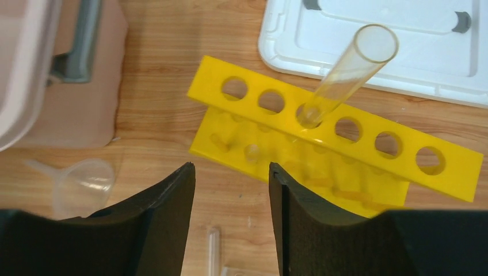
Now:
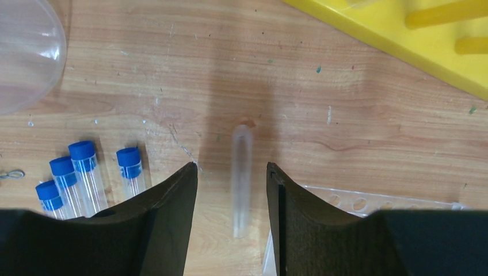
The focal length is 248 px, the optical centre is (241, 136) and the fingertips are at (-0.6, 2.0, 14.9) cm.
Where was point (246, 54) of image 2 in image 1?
[201, 189]
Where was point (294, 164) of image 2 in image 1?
[231, 254]
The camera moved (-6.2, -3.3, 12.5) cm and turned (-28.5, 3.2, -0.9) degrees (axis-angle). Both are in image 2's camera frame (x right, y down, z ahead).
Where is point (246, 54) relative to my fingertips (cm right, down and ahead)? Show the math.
Match in image 1: (201, 189)
Lens distortion: small
With the camera's turn undone = (201, 189) rotated by (28.5, -3.2, 0.9) degrees = (186, 62)
Shift in x = 186 − 246 = -60 px
Pixels from centre = 186 − 241 = -55 px
Depth = (focal length × move right − pixels from centre × move ahead) / shift = (248 × (-6.2) − (-55) × 12.5) / (-60) = (-1537.6 − (-687.5)) / (-60) = -850.1 / (-60) = 14.2 cm
Right of the camera = (x − centre x) × depth / focal length = (246 − 241) × 14.2 / 248 = 0.3 cm
Down from the camera = (y − centre y) × depth / focal length = (54 − 136) × 14.2 / 248 = -4.7 cm
From the fingertips = (right, down, depth) − fingertips = (0.3, -4.7, 14.2) − (-0.6, 2.0, 14.9) = (0.9, -6.7, -0.7) cm
Between the fingers? no
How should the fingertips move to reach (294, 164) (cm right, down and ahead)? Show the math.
Match in image 1: (231, 254)
Lens distortion: small
With the camera's turn undone = (231, 254) rotated by (28.5, -3.2, 0.9) degrees = (218, 123)
Shift in x = 218 − 294 = -76 px
Pixels from centre = 218 − 241 = -23 px
Depth = (focal length × move right − pixels from centre × move ahead) / shift = (248 × (-6.2) − (-23) × 12.5) / (-76) = (-1537.6 − (-287.5)) / (-76) = -1250.1 / (-76) = 16.4 cm
Right of the camera = (x − centre x) × depth / focal length = (294 − 241) × 16.4 / 248 = 3.5 cm
Down from the camera = (y − centre y) × depth / focal length = (164 − 136) × 16.4 / 248 = 1.9 cm
From the fingertips = (right, down, depth) − fingertips = (3.5, 1.9, 16.4) − (-0.6, 2.0, 14.9) = (4.1, -0.1, 1.5) cm
Between the fingers? maybe
